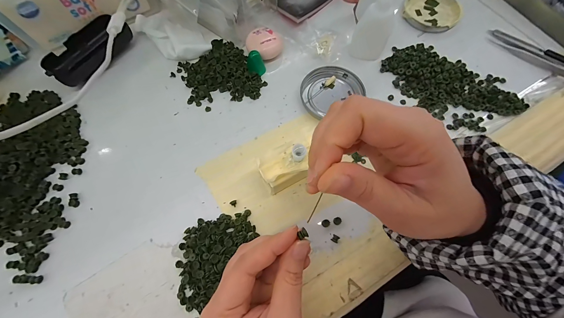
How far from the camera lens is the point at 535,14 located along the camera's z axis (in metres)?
0.34

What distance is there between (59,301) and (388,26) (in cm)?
45.0

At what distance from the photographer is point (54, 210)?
0.25 metres

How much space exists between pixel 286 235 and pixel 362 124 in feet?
0.30

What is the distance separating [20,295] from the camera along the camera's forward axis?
0.737ft

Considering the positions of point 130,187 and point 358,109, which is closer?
point 358,109

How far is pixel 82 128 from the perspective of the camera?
0.945ft

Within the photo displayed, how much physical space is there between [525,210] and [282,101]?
240mm

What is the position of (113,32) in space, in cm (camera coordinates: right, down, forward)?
(-18.1, -13.6, 25.7)

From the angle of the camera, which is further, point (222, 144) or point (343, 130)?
point (222, 144)

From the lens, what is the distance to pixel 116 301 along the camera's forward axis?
0.729 ft

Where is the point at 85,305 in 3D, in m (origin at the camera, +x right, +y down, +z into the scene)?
(-0.182, 0.136, 0.221)

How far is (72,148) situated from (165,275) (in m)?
0.18

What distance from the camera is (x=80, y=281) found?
231 mm

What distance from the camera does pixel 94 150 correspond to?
27.9 cm

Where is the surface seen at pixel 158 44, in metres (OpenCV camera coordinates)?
(-0.172, -0.159, 0.331)

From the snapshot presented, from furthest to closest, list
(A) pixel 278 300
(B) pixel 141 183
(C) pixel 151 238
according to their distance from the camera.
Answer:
(B) pixel 141 183 > (C) pixel 151 238 > (A) pixel 278 300

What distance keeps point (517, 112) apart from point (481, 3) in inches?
7.74

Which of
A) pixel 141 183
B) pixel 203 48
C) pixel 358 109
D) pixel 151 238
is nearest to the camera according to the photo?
pixel 358 109

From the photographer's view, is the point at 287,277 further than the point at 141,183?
No

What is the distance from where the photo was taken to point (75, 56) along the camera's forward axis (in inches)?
12.54

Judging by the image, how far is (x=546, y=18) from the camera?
336mm

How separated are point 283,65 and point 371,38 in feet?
0.38
